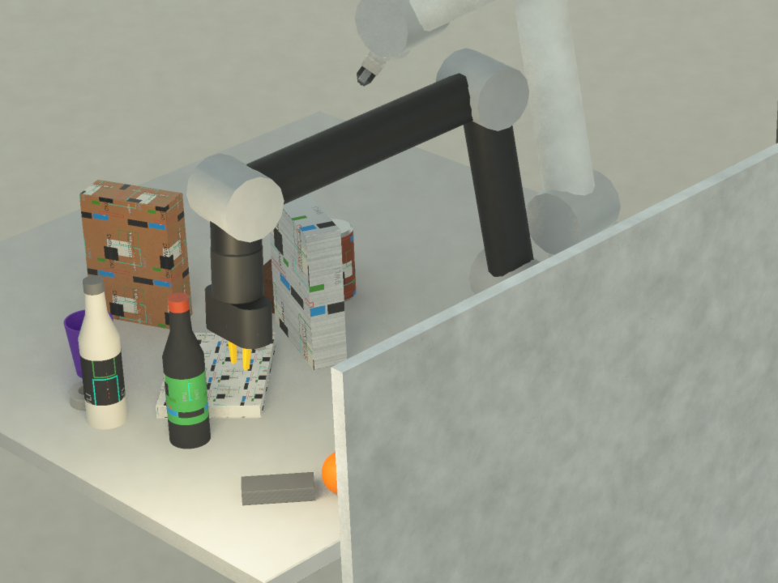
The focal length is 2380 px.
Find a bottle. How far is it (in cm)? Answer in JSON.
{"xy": [185, 379], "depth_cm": 337.7}
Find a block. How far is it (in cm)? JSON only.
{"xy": [278, 488], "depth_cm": 328.4}
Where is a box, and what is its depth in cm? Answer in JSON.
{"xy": [309, 282], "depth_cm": 355.6}
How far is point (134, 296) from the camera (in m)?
3.759
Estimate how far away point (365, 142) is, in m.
3.291
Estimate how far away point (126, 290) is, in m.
3.760
